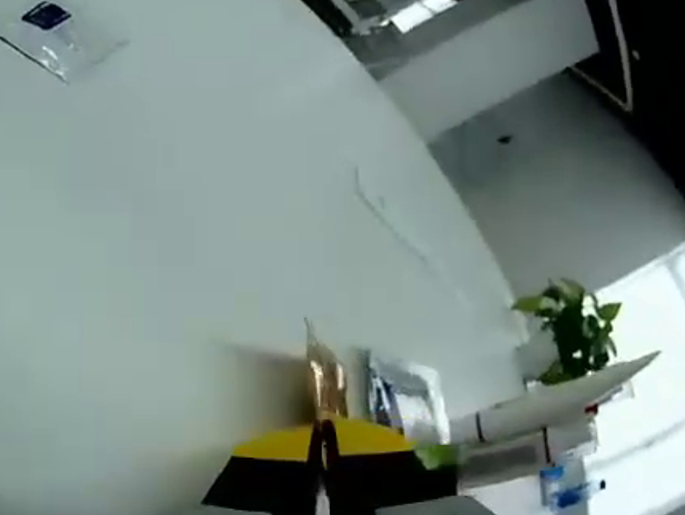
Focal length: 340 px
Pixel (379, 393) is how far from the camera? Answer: Its depth is about 0.183 m.
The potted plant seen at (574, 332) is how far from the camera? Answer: Its depth is about 0.787 m.
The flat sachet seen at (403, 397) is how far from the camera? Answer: Its depth is about 0.205 m.
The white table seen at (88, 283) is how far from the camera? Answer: Its depth is about 0.084 m.
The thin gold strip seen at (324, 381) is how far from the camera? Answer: Its depth is about 0.130 m.
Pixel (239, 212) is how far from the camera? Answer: Its depth is about 0.160 m.
